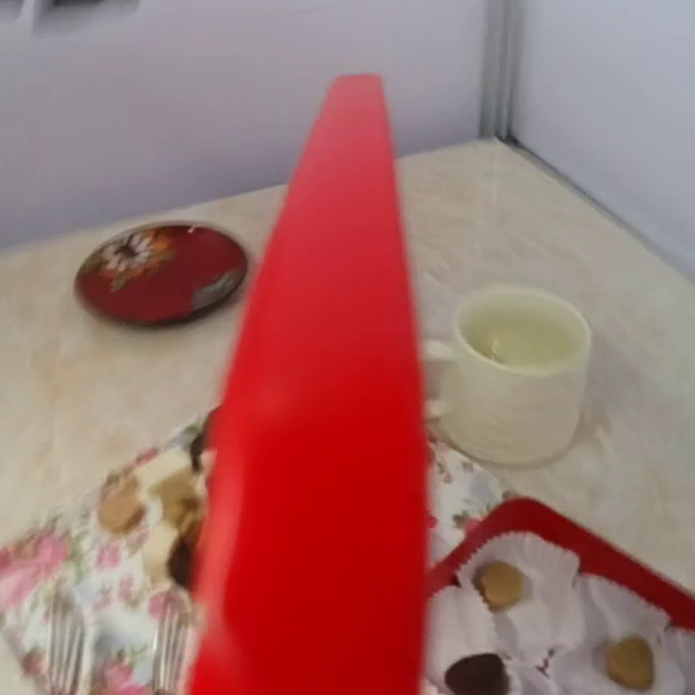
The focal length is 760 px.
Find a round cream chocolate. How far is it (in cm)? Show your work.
Location: (497, 582)
Opposite edges: (488, 563), (513, 604)
Size in the image = sqrt((513 - 488)^2 + (604 - 563)^2) = 48 px
Real size: about 2.7 cm
Distance from the camera = focal length * real size / size in the image = 760 * 2.7 / 48 = 42.8 cm
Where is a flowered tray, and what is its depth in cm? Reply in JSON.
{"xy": [67, 557], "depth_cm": 46.9}
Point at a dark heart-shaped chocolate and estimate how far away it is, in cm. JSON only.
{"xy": [475, 673], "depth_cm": 36.0}
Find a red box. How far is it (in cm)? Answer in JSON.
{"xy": [518, 515], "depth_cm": 41.1}
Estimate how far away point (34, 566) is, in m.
0.465
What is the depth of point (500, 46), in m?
0.857
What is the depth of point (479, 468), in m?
0.478
